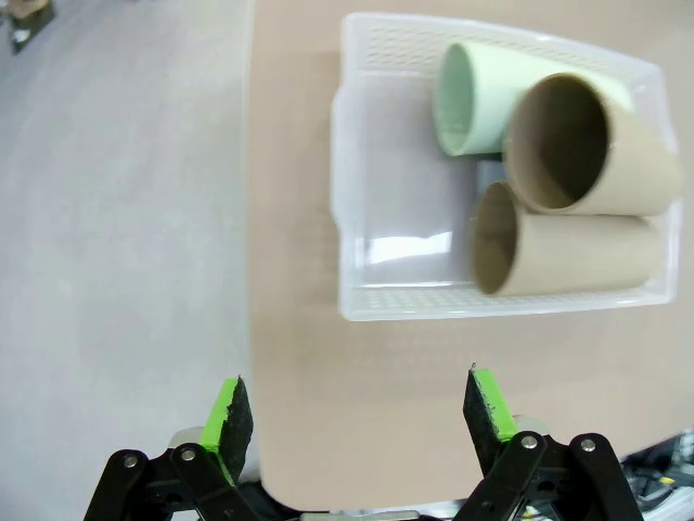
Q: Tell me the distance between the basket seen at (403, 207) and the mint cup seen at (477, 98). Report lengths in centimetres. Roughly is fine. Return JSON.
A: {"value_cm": 12}
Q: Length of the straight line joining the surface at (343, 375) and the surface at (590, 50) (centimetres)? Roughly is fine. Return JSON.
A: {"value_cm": 35}
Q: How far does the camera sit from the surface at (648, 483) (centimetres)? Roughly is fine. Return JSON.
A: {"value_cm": 48}
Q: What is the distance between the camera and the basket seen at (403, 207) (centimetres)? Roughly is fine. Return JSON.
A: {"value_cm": 32}
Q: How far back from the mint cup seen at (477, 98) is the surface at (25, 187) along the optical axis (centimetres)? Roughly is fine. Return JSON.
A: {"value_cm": 88}
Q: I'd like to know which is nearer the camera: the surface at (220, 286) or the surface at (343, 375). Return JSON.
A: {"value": "surface at (343, 375)"}
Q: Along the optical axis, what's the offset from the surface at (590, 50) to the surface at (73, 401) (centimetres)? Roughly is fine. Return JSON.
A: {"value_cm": 91}
